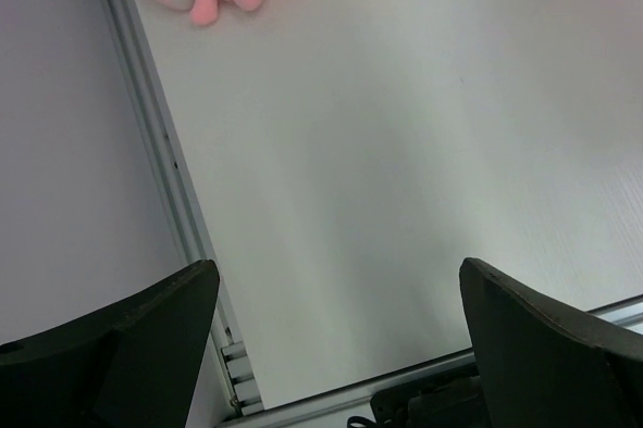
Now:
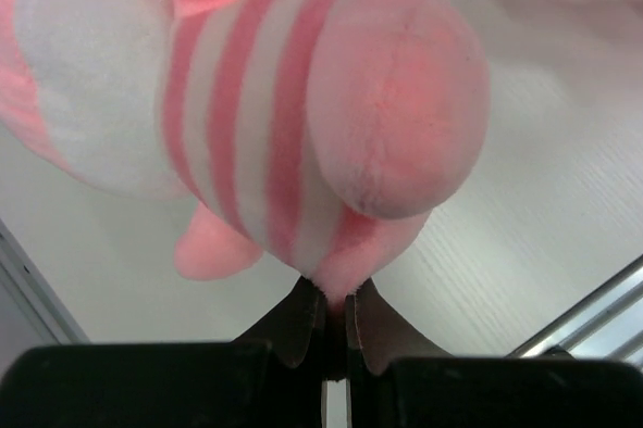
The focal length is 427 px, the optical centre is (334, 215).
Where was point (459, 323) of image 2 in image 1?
hidden
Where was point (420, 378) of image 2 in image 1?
on the gripper
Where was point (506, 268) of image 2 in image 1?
[527, 272]
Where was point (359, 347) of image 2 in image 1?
on the gripper
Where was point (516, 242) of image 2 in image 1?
[541, 255]
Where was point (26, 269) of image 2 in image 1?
[178, 164]
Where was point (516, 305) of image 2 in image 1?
hidden
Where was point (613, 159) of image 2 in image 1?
[639, 216]
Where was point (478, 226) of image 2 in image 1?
[515, 234]
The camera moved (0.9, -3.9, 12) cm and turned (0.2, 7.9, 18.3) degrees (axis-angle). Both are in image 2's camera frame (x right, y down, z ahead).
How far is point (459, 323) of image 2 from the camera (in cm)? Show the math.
Match in image 1: hidden, so can't triangulate
Estimated depth ~ 34.6 cm
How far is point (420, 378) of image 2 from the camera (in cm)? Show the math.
Match in image 1: it moves with the camera, so can't triangulate
Estimated depth ~ 3.2 cm
